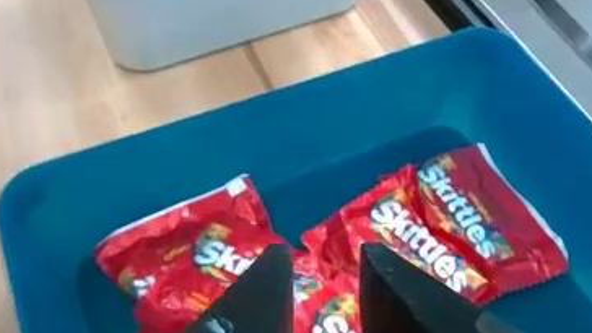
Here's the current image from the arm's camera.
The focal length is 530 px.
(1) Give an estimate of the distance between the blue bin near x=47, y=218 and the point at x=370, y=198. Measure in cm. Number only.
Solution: 15.3
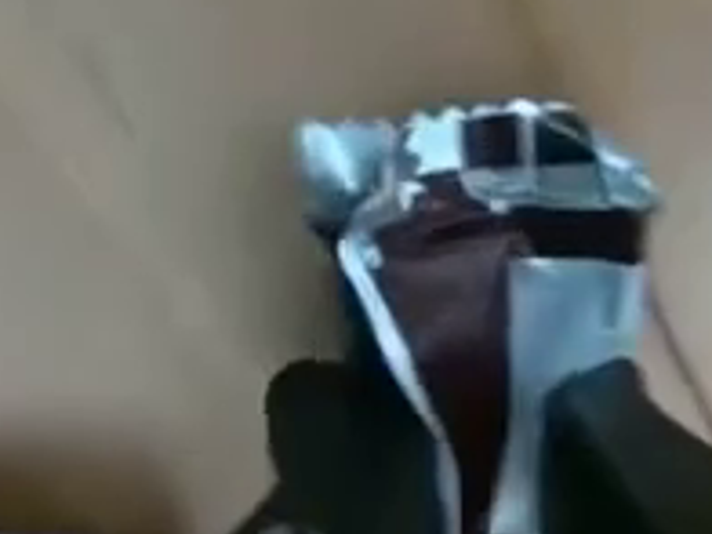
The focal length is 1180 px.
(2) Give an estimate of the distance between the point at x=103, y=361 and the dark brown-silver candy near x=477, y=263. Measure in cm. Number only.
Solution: 4.1
